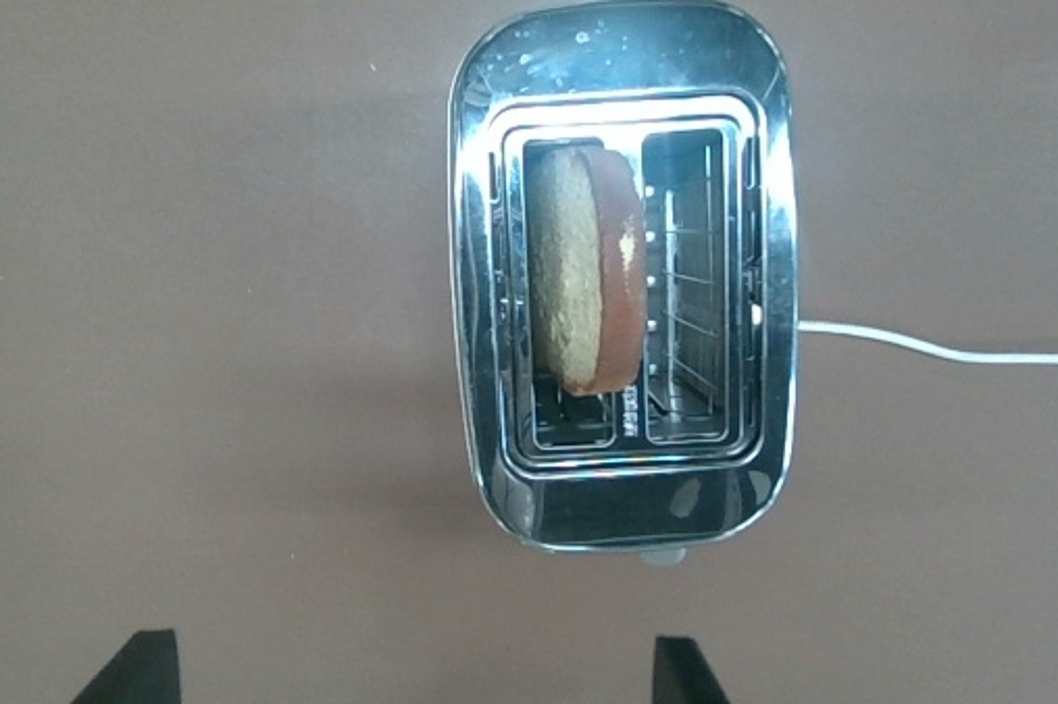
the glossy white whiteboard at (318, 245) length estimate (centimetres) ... not in the image
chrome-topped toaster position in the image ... (640, 503)
